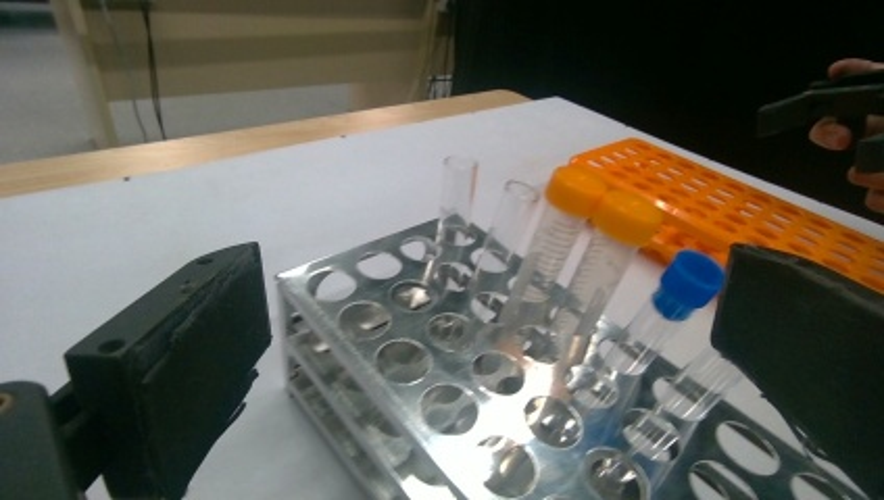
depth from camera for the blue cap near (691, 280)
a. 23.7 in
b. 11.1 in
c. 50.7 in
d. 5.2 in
d
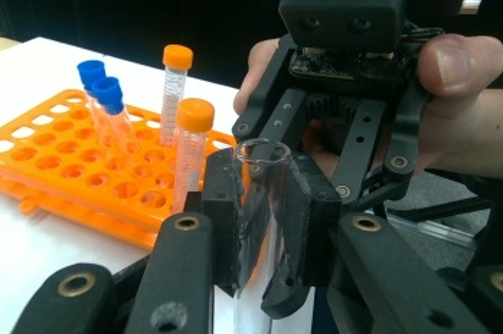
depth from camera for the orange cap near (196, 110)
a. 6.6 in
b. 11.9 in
a
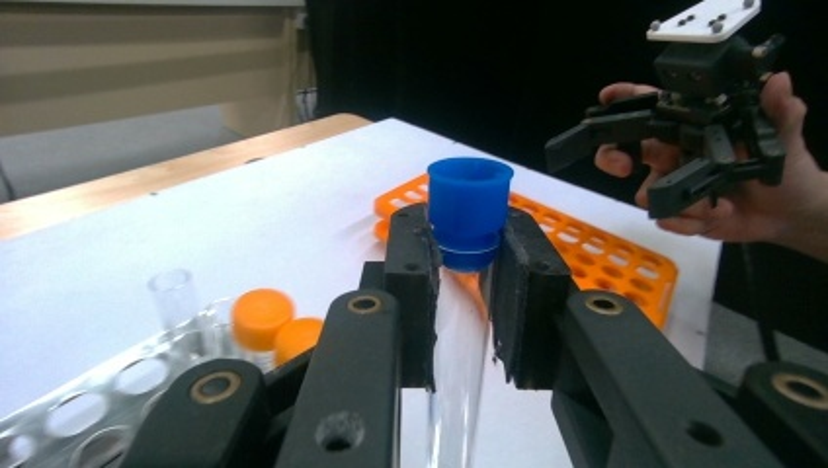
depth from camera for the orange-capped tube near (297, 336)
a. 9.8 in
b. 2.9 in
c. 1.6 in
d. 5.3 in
d
